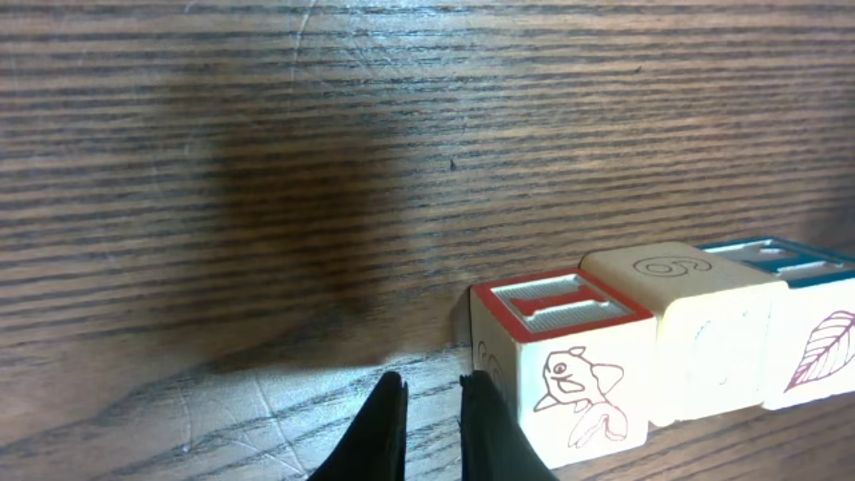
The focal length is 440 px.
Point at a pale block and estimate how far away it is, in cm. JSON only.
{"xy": [708, 295], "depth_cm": 8.5}
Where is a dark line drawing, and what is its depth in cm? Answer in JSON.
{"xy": [580, 381], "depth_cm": 8.3}
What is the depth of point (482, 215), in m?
0.10
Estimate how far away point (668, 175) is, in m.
0.11
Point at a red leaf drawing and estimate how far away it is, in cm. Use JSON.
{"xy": [830, 353], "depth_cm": 9.7}
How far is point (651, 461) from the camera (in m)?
0.14
